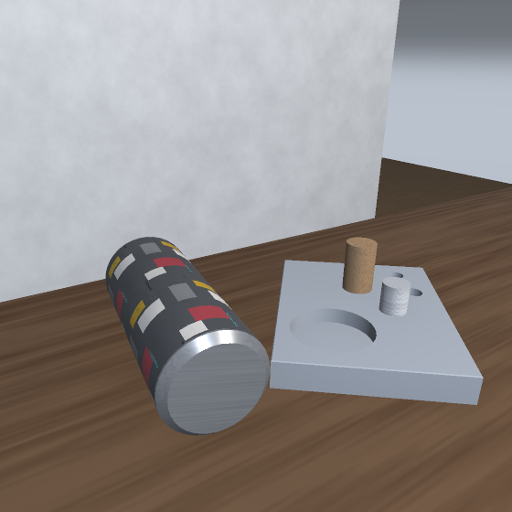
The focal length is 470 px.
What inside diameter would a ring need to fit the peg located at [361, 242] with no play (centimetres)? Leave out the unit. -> 2.0
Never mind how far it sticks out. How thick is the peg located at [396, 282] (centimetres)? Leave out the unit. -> 1.7
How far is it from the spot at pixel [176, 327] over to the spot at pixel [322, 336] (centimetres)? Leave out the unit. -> 10.7
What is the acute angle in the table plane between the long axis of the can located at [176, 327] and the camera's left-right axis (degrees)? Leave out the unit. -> 65
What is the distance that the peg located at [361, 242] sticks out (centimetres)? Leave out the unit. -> 3.3
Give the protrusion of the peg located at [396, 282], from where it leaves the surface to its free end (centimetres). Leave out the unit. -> 1.9
